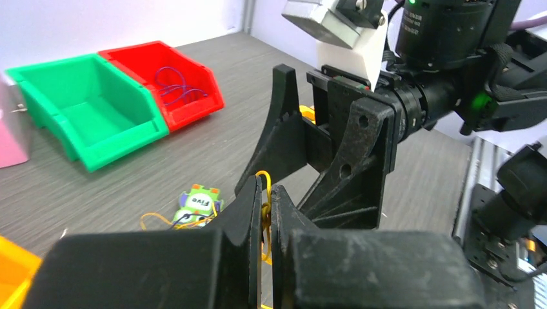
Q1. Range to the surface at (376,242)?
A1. Relative to the camera, the surface at (376,242) sits at a depth of 1.3 inches.

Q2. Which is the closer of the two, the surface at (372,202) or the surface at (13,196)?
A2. For the surface at (372,202) versus the surface at (13,196), closer to the camera is the surface at (372,202).

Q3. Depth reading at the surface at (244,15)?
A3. The camera is separated from the surface at (244,15) by 34.1 inches.

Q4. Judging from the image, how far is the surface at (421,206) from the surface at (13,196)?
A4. The vector from the surface at (421,206) to the surface at (13,196) has a length of 22.4 inches.

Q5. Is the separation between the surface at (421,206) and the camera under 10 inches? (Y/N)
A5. N

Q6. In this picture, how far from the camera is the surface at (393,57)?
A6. The estimated depth of the surface at (393,57) from the camera is 8.8 inches.

